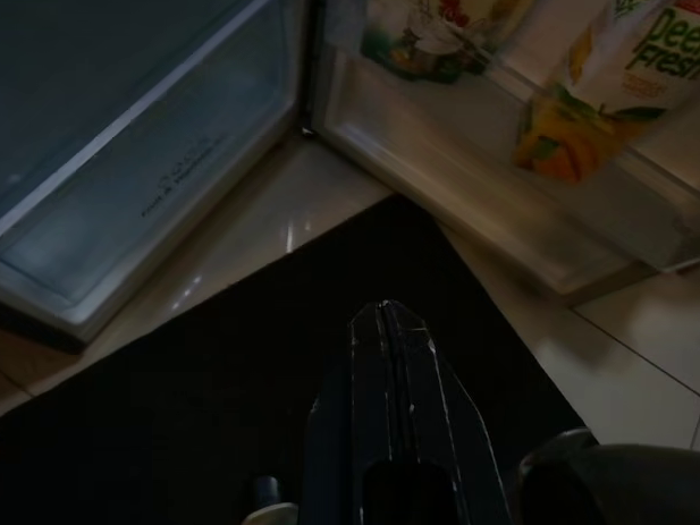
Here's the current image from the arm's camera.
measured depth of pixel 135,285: 61.9 cm
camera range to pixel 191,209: 62.9 cm
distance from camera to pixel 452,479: 6.3 cm
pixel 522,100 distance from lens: 45.6 cm
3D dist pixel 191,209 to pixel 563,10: 49.2 cm
